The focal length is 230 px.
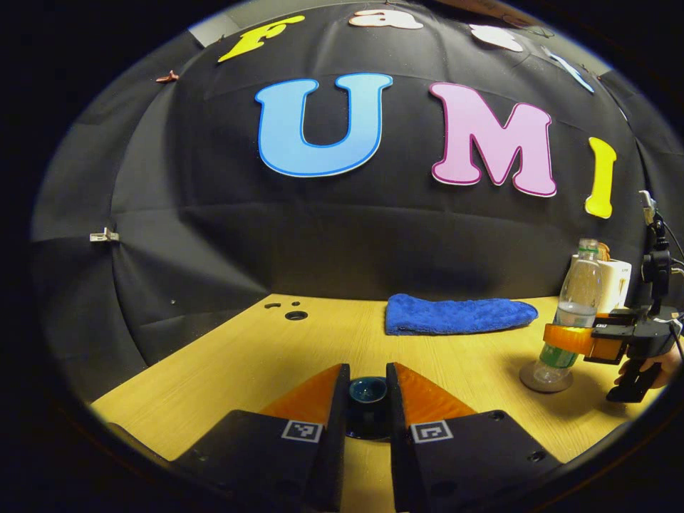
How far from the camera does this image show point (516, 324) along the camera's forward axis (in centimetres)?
35.2

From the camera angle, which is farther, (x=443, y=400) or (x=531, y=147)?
(x=531, y=147)

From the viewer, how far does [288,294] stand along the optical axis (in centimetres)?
67.3

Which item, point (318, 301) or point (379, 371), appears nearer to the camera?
point (379, 371)

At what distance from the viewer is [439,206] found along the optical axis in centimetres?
45.9

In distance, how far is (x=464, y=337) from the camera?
0.377 metres

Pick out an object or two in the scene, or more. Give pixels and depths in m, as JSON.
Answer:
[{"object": "lid", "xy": [368, 391], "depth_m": 0.115}]

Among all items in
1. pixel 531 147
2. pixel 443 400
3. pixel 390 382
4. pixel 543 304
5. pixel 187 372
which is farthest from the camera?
pixel 543 304

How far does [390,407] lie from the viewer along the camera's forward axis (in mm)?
84

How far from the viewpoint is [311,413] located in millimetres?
80

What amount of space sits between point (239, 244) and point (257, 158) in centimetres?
26.2

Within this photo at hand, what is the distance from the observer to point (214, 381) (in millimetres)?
245

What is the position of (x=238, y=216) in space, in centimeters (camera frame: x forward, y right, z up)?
(54.9, -27.4, 12.0)

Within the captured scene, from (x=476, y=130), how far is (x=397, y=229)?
0.333 meters

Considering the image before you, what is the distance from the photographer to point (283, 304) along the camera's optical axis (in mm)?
615

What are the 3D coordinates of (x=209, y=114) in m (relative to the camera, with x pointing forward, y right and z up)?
(0.447, -0.392, 0.459)

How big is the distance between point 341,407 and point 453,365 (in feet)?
0.956

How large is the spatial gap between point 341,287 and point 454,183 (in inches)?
15.96
